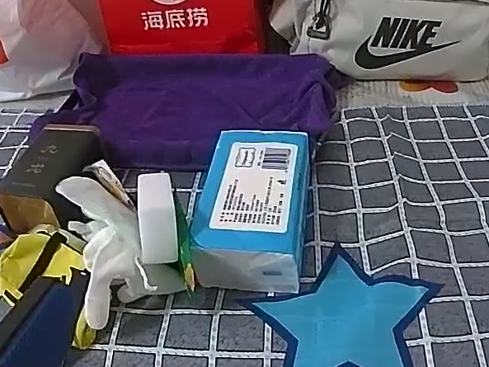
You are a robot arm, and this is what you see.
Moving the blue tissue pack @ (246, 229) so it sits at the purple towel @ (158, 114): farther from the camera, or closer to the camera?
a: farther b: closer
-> a
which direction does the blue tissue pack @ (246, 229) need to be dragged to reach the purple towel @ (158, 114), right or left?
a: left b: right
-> a
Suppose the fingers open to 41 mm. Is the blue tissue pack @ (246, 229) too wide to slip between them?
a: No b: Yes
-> b
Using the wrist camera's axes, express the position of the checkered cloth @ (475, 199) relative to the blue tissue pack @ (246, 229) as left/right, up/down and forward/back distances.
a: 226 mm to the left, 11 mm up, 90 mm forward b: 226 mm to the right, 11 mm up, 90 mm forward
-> b
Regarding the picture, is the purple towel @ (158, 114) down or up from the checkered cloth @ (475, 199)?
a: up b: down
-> a
